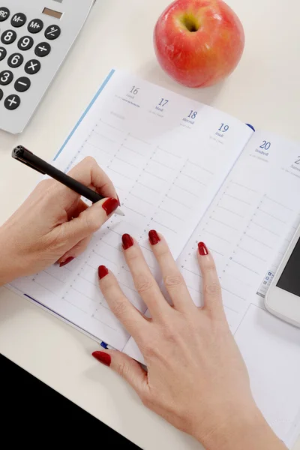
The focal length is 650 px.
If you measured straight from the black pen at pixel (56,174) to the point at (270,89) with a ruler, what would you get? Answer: roughly 24.2 cm
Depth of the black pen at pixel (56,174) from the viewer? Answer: roughly 56.5 cm
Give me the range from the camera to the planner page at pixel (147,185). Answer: roughly 63.1 cm
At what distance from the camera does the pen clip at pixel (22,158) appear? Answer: roughly 52.6 cm
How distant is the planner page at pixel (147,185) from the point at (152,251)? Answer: roughly 6.9 cm
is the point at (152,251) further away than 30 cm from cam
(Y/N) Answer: Y
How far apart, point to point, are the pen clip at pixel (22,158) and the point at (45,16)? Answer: roughly 24.4 cm
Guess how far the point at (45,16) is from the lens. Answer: roughly 70.0 cm
